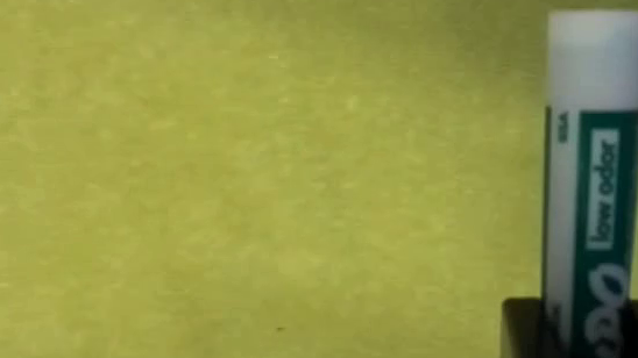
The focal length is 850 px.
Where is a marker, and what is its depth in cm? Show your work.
Location: (600, 38)
Endpoints: (544, 229), (632, 235)
Size in pixels = sqrt((632 - 544)**2 + (235 - 229)**2) = 88 px
Physical size ~ 1.6 cm
Depth = focal length * physical size / size in pixels = 850 * 1.6 / 88 = 15.5 cm
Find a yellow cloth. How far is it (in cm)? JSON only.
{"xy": [161, 163], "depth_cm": 28.9}
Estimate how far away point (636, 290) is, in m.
0.282
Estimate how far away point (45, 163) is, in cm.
29.3
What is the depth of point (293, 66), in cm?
27.9
